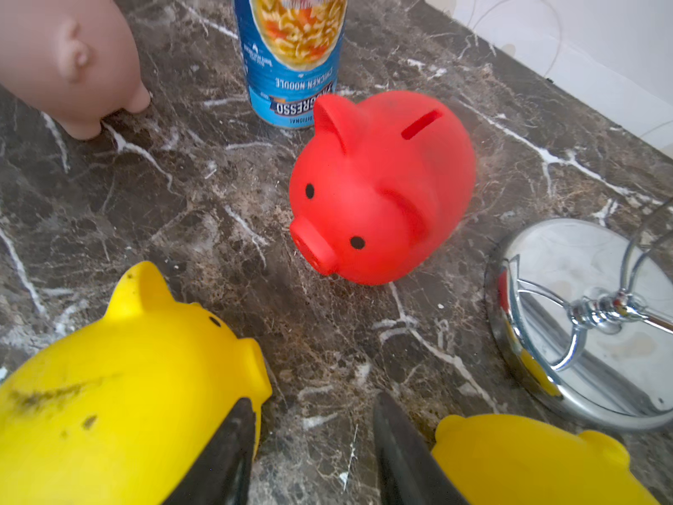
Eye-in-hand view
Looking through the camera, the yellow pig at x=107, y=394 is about 9.5 cm away.
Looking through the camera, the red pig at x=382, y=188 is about 13.3 cm away.
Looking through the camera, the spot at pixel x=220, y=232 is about 21.8 cm away.
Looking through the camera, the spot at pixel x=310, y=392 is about 19.1 cm away.
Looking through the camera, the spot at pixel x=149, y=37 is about 27.6 cm away.
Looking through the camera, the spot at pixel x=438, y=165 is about 14.6 cm away.
